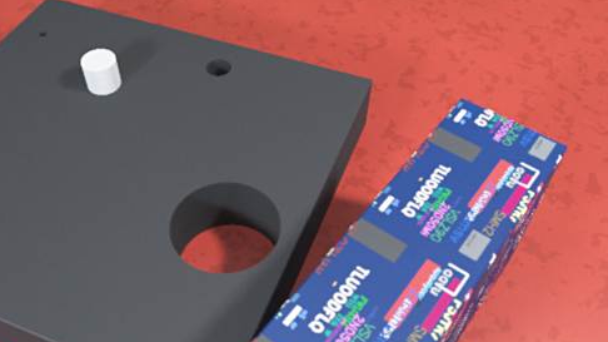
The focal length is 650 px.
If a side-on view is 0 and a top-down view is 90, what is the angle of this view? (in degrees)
49

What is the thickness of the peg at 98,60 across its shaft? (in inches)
0.7

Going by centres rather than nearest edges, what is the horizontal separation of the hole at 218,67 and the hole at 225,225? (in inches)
4.0

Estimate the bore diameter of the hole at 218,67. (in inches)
0.5

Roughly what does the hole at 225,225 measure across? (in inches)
1.9

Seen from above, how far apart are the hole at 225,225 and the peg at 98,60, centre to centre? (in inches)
4.4

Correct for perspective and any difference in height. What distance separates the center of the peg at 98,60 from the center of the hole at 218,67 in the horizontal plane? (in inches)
2.4

